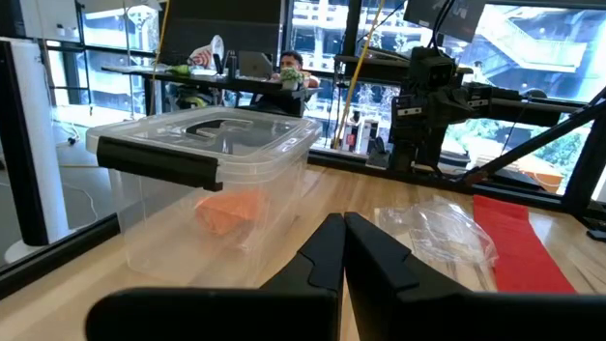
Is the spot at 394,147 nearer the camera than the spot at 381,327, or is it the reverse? spot at 381,327
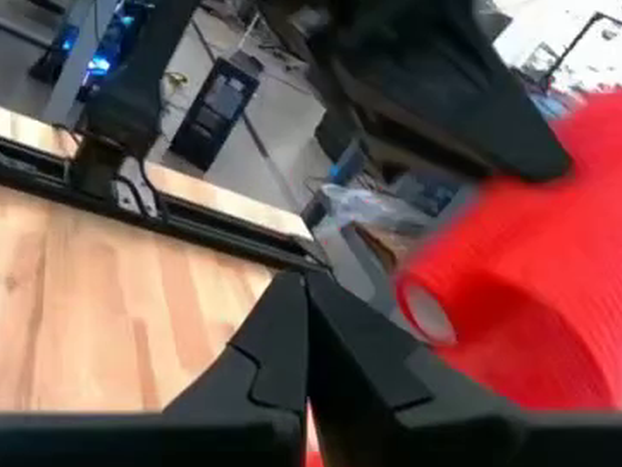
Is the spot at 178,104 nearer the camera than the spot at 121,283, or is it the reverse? spot at 121,283
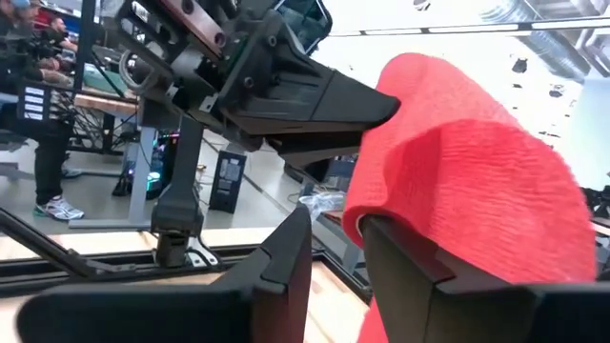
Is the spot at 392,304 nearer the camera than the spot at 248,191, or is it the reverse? spot at 392,304
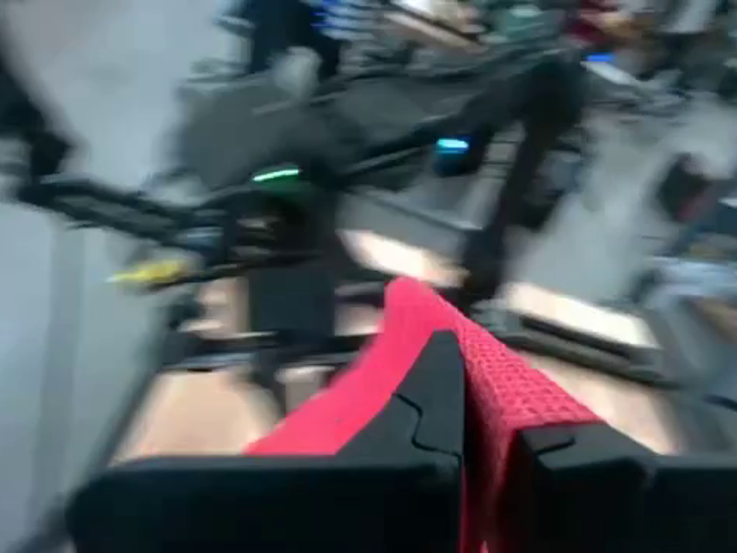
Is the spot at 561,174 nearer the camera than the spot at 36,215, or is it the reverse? spot at 36,215
